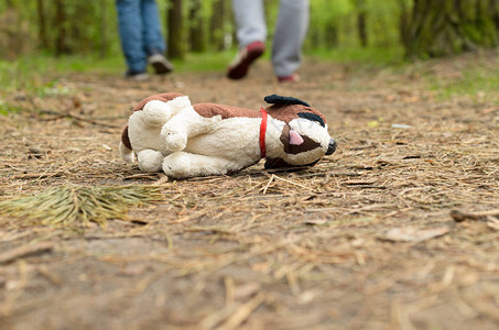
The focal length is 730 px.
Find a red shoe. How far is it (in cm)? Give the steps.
Pixel: (245, 59)
Edge pixels: (229, 77), (261, 42)
Apparent size = √((261 - 229)² + (77 - 42)²) = 47 px
Physical size ≈ 20.0 cm
Distance from the camera = focal length × physical size / apparent size = 730 × 20.0 / 47 = 310.6 cm
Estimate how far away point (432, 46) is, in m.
3.426
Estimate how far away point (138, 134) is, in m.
1.390
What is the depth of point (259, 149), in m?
1.381
